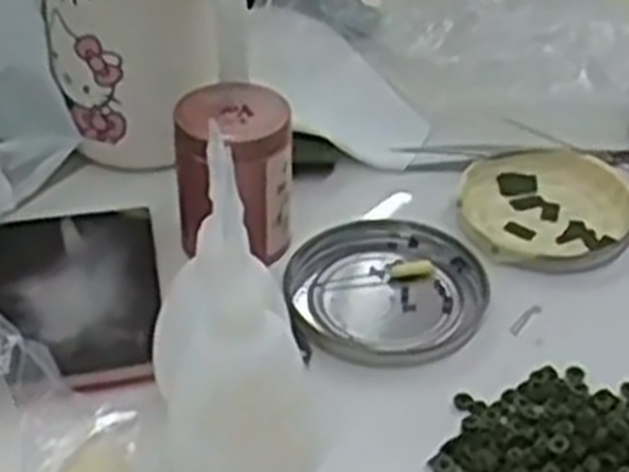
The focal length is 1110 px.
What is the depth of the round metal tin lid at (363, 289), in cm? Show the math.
Endpoints: (283, 291), (489, 291)
True span ≈ 8.3 cm
Span in the image = 489 - 283 = 206 px
Distance from the camera = focal length × true span / span in the image = 1110 × 8.3 / 206 = 44.7 cm
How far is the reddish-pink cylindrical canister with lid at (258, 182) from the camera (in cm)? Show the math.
Endpoints: (263, 85), (263, 262)
True span ≈ 7.1 cm
Span in the image = 262 - 85 = 177 px
Distance from the camera = focal length × true span / span in the image = 1110 × 7.1 / 177 = 44.5 cm
